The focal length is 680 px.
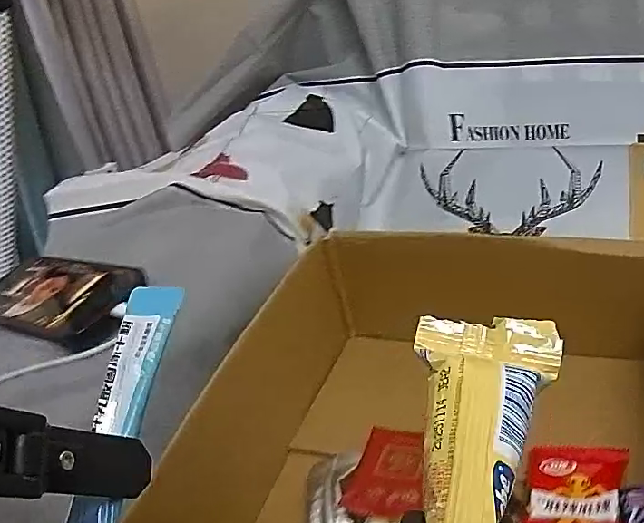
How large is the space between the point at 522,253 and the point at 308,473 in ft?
0.728

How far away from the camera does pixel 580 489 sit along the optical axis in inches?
14.77

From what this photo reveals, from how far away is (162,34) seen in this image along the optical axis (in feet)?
3.670

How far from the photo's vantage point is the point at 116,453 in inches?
7.81

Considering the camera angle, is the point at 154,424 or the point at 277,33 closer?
the point at 154,424

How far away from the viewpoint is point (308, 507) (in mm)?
428

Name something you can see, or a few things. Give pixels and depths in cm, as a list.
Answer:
- blue sachet [121, 417]: 22.1 cm
- yellow snack packet [471, 480]: 13.2 cm

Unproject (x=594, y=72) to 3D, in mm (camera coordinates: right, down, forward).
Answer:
(269, -204, 644)

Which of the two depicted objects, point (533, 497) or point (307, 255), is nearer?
point (533, 497)

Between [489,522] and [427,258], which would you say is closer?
[489,522]

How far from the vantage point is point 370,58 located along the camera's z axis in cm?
73.7

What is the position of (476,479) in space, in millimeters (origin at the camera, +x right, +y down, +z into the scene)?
(31, 45, 132)

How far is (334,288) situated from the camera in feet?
1.851

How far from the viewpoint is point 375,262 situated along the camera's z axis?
1.778 ft

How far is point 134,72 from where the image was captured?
3.627ft

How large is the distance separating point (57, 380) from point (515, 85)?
524 mm

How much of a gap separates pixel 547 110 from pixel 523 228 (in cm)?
12.9

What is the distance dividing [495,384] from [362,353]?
0.419 meters
